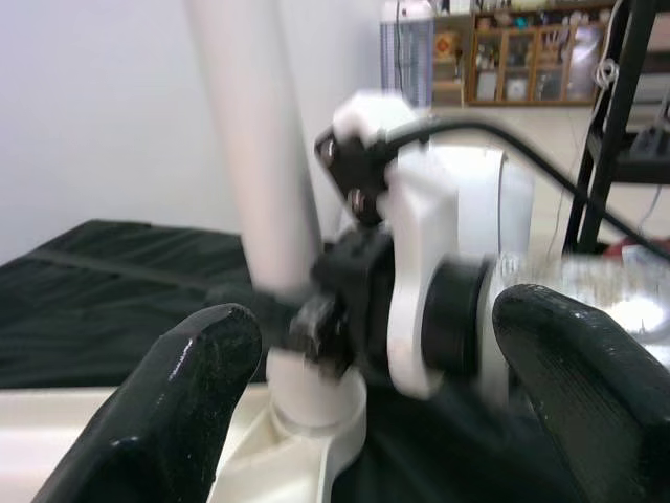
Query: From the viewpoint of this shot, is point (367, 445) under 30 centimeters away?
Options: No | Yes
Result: Yes
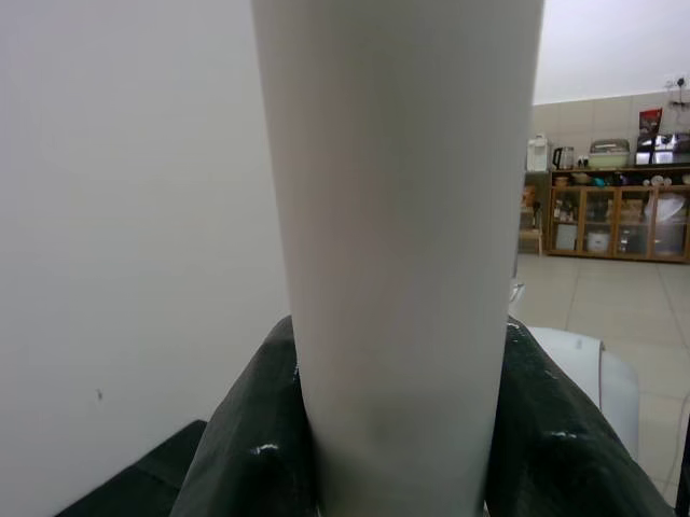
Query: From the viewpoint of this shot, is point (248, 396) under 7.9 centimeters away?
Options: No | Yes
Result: Yes
